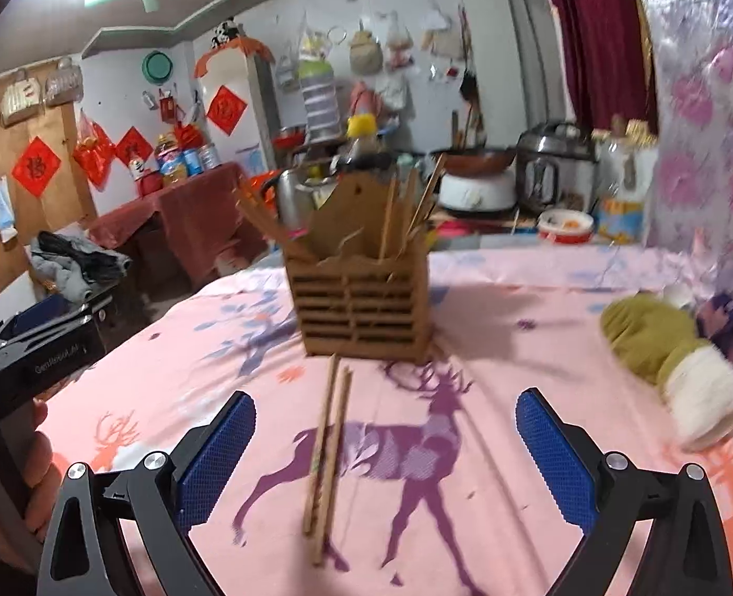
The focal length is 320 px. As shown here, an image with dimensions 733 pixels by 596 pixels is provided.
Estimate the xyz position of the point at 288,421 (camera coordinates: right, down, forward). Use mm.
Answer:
(-73, 114, 276)

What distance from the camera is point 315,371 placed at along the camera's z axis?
34.3 centimetres

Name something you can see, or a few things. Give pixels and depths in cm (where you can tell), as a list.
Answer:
- olive mitten [663,344]
- holder [362,308]: 32.9 cm

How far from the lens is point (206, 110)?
6.863 ft

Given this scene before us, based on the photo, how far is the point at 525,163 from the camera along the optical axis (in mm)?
742

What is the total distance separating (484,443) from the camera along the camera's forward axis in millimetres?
215

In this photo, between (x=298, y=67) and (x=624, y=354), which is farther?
(x=298, y=67)

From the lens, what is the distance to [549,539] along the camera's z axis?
13.0 centimetres

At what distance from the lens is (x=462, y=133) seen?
2.033m

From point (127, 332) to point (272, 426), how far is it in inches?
82.92

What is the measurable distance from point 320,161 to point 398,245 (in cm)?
203.1

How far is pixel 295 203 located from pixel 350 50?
1732mm

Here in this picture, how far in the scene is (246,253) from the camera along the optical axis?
2.218 meters

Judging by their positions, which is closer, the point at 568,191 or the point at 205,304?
the point at 205,304

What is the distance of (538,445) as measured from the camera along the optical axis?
8.5 centimetres

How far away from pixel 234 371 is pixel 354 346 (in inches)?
5.94

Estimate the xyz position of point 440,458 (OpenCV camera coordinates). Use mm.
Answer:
(53, 119, 212)

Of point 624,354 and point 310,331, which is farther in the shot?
point 310,331
